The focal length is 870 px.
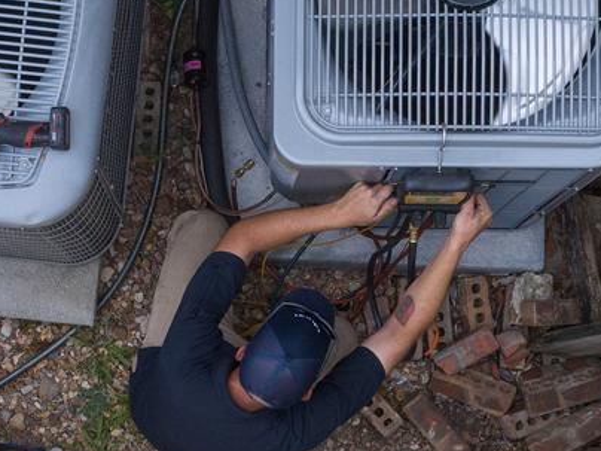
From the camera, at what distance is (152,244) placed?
3196 millimetres

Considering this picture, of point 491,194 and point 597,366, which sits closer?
point 491,194

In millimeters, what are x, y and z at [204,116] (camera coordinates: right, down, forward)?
(-335, -378, 2987)

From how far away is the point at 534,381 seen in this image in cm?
325

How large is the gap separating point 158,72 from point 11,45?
4.33ft

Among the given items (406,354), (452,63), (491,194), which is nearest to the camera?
(452,63)

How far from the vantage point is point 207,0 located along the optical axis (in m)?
3.05

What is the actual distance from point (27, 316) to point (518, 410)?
71.8 inches

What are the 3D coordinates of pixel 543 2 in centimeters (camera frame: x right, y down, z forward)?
(52, -48, 191)

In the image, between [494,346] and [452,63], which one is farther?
[494,346]

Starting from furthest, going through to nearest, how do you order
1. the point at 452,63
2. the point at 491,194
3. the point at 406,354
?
1. the point at 406,354
2. the point at 491,194
3. the point at 452,63

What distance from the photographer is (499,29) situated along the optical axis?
6.19 feet

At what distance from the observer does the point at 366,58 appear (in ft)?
6.24

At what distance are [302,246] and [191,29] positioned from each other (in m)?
0.97

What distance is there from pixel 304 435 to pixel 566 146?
1.16 metres

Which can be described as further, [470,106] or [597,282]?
[597,282]

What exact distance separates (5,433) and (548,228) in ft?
7.01

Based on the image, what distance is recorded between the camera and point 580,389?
322 cm

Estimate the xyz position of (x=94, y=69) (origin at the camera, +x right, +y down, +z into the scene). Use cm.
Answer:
(-48, -37, 199)

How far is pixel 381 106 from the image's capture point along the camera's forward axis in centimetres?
190

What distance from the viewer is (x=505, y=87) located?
74.7 inches

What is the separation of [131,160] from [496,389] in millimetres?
1572

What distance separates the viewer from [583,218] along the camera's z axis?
3.28m
